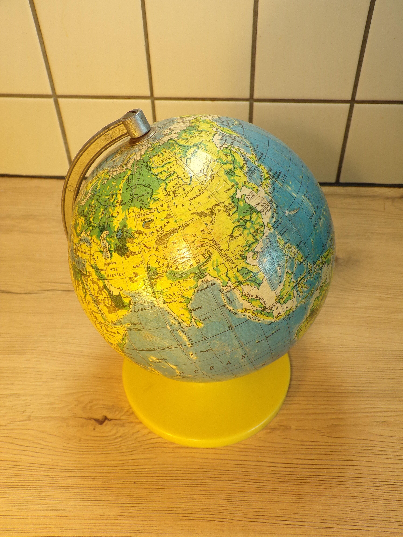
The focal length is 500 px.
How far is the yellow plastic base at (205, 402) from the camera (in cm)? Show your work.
Edges: (123, 386), (290, 381)
Physical span: about 12.8 cm
Apparent span = sqrt((290 - 123)^2 + (386 - 381)^2) = 167 px
Distance = focal length * physical span / apparent span = 500 * 12.8 / 167 = 38.3 cm
